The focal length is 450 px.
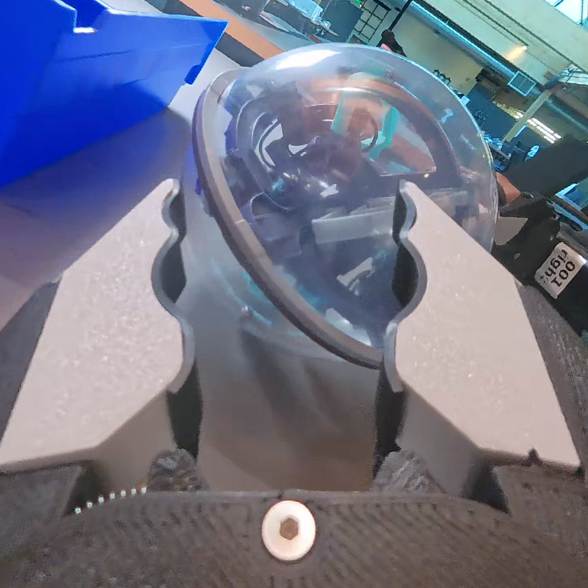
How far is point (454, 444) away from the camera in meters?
0.069

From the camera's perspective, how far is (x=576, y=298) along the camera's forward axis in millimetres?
353

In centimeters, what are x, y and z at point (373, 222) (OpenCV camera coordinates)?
(2.7, -2.6, 14.6)

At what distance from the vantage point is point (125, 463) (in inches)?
2.72

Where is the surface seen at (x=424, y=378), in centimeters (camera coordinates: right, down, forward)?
(2.1, 1.2, 7.5)

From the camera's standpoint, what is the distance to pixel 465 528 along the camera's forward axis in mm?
56

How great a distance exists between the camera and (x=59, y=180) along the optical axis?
0.250 meters

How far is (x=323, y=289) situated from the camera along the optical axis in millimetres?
142

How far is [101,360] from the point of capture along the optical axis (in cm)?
7.7

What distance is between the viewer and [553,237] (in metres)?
0.364

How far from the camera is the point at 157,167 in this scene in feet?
1.063

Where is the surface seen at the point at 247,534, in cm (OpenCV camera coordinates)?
(-0.5, 2.6, 5.5)
